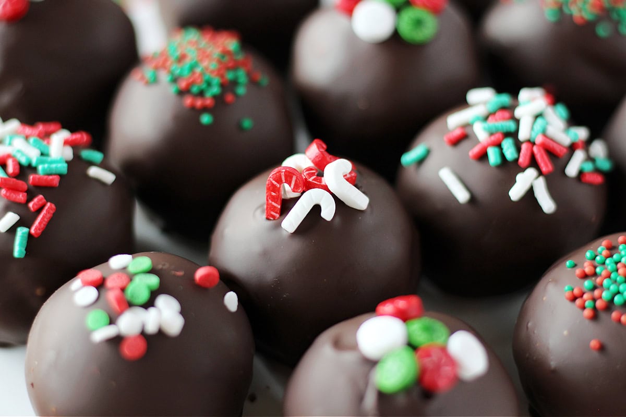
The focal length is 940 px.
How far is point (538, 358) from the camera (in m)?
0.142
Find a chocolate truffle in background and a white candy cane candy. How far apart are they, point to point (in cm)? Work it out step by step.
Chocolate truffle in background: at (313, 248), depth ≈ 14.3 cm
White candy cane candy: at (307, 207), depth ≈ 14.3 cm
Difference in the image plane ≈ 0.6 cm
Depth difference = 14.3 − 14.3 = 0.0 cm
Distance = √(difference in the image plane² + depth difference²) = √(0.6² + 0.0²) = 0.6 cm
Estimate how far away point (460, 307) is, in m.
0.170
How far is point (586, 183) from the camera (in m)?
0.158
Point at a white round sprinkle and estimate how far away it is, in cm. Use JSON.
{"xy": [467, 355], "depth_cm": 12.4}
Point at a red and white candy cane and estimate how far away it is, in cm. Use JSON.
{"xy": [277, 188], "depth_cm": 14.6}
